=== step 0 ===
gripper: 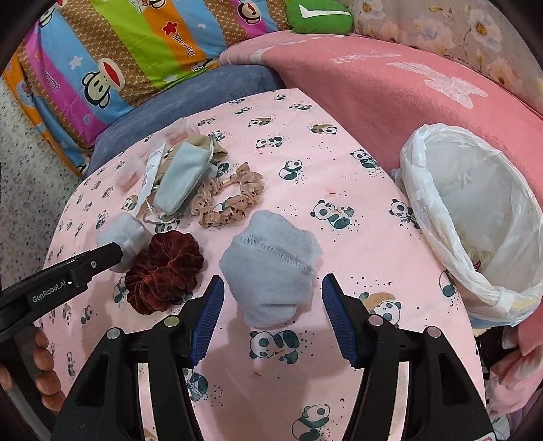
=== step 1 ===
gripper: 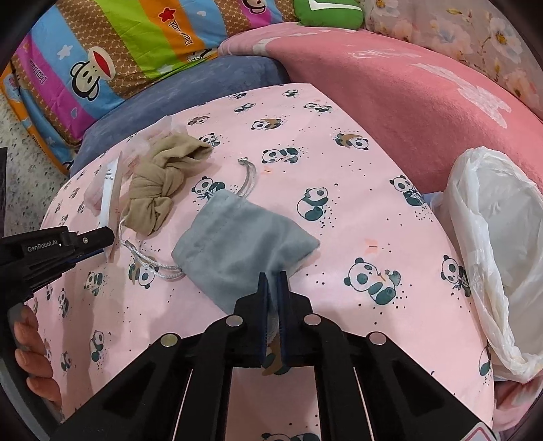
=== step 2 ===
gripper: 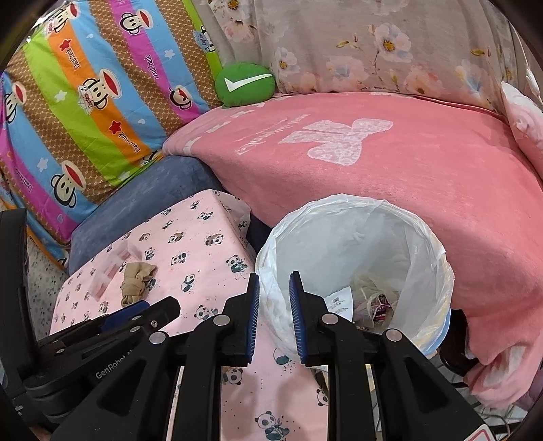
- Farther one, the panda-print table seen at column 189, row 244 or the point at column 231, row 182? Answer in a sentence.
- I think the point at column 231, row 182.
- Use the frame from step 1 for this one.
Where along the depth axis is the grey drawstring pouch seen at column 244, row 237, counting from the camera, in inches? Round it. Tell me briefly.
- 6 in or so.
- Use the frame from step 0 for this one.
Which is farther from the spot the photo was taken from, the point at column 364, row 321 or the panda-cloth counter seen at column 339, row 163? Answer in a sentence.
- My answer is the panda-cloth counter seen at column 339, row 163.
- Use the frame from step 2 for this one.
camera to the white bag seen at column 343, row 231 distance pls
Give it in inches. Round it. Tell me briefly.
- About 14 in from the camera.
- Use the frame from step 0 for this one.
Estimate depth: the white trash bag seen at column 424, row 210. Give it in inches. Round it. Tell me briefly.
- Estimated at 6 in.
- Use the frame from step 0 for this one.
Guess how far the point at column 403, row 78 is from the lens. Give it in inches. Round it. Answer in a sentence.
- It's about 10 in away.
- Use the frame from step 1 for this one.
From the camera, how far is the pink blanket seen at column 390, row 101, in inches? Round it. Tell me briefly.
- Roughly 11 in.
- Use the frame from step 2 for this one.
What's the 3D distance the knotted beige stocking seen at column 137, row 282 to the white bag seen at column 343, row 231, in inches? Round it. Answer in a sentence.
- I'd say 14 in.
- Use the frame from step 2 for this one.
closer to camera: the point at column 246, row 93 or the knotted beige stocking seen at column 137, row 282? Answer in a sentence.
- The knotted beige stocking seen at column 137, row 282 is closer to the camera.
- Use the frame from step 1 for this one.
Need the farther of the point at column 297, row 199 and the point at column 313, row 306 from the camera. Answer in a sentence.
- The point at column 297, row 199 is deeper.
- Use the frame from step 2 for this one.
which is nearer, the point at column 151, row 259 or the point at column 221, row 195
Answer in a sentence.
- The point at column 151, row 259 is closer.
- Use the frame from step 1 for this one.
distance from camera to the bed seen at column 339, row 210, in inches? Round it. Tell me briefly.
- 6 in from the camera.
